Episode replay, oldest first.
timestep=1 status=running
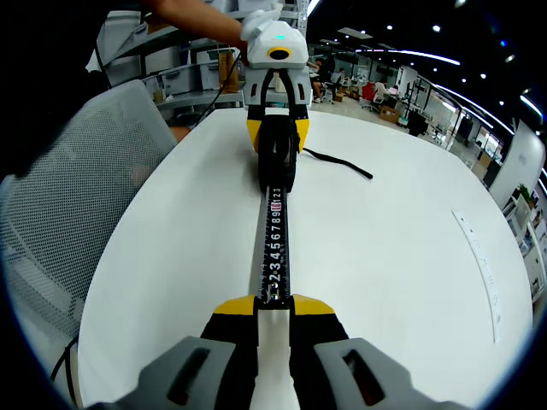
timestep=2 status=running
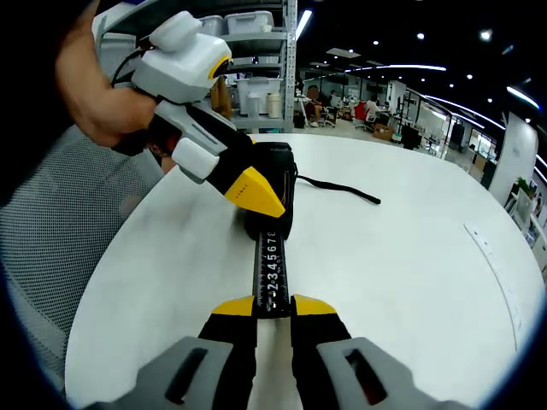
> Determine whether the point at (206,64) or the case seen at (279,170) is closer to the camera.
The nearer one is the point at (206,64).
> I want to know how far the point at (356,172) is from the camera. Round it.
Roughly 32cm.
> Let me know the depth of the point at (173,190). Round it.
About 26cm.
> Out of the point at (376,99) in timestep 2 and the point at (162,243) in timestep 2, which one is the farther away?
The point at (376,99) in timestep 2, it's more distant.
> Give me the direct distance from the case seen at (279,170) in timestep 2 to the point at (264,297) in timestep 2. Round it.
Around 11cm.
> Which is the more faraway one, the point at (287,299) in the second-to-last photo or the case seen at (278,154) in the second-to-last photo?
Probably the case seen at (278,154) in the second-to-last photo.
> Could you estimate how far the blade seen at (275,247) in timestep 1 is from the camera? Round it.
15cm from the camera.
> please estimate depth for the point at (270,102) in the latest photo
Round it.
I'd say 90cm.
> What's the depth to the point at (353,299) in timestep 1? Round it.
The camera is 14cm from the point at (353,299) in timestep 1.
